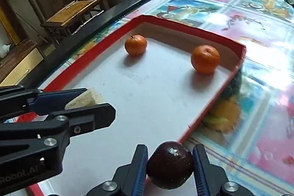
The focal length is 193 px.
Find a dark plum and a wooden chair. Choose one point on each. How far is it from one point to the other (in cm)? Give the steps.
Dark plum: at (170, 169), depth: about 10.4 cm
Wooden chair: at (67, 12), depth: about 124.8 cm
Gap in the image plane: about 109.4 cm
Depth gap = 124.8 - 10.4 = 114.4 cm
Straight-line distance = sqrt(gap in the image plane^2 + depth gap^2) = sqrt(109.4^2 + 114.4^2) = 158.3 cm
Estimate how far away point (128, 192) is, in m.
0.074
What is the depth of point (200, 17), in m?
0.346
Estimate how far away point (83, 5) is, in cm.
124.4
